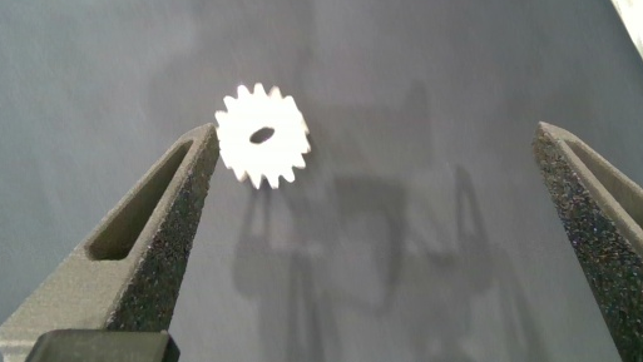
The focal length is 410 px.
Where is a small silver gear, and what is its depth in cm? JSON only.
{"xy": [263, 130], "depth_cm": 19.5}
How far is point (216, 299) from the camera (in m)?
0.20
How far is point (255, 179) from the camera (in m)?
0.20
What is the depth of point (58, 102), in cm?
21.0
